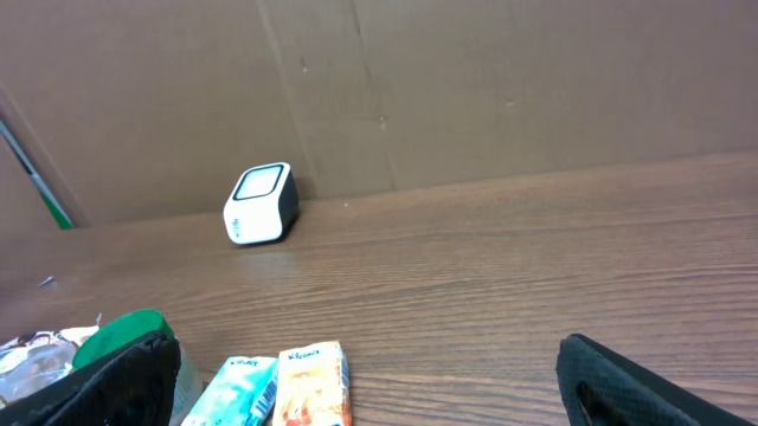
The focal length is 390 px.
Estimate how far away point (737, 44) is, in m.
0.453
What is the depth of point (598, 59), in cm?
49.4
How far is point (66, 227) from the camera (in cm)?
94.8
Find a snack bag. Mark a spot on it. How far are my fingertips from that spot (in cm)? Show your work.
Where the fingertips would meet: pixel (374, 352), depth ~ 9.5 cm
Snack bag: pixel (314, 382), depth ~ 28.8 cm
Forward = object depth - fingertip depth = 28.8 - 9.5 = 19.3 cm
Right of the fingertips ~ -4.6 cm
Down from the fingertips ~ 9.4 cm
Straight-line distance = sqrt(forward**2 + right**2 + down**2) = sqrt(19.3**2 + (-4.6)**2 + 9.4**2) = 22.0 cm
